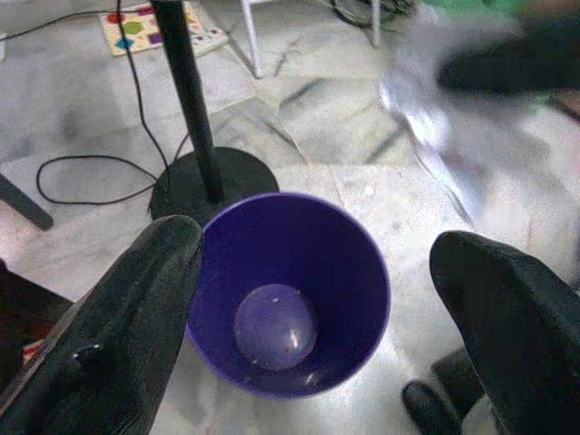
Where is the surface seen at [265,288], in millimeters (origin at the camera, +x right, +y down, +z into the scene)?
(-56, 149, 771)

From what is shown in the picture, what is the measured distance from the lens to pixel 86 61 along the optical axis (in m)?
1.01

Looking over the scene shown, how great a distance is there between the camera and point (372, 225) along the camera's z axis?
0.88 m

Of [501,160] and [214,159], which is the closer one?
[501,160]

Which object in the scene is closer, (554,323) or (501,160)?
(554,323)

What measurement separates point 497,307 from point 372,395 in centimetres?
72.4

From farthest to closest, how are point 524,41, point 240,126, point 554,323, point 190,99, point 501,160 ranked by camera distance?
1. point 240,126
2. point 190,99
3. point 501,160
4. point 524,41
5. point 554,323

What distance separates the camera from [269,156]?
93.1 cm

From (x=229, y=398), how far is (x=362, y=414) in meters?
0.25

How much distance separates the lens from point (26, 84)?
3.165 feet

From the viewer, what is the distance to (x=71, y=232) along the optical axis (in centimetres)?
80.3

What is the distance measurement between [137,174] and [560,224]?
1061 millimetres

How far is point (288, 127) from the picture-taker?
0.98m

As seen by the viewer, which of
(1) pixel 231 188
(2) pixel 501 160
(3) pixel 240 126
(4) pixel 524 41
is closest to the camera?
(4) pixel 524 41

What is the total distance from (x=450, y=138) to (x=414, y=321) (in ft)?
2.26

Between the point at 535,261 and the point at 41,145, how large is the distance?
106.4 cm

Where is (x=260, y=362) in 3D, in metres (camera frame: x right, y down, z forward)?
(-0.060, 0.280, 0.706)

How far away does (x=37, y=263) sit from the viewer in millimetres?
768

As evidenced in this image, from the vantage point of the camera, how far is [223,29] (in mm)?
1105

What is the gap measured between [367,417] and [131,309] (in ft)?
2.45

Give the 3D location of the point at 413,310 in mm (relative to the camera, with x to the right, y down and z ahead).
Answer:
(264, 201, 794)

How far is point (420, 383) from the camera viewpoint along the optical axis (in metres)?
0.72

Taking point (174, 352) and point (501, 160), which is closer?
point (174, 352)
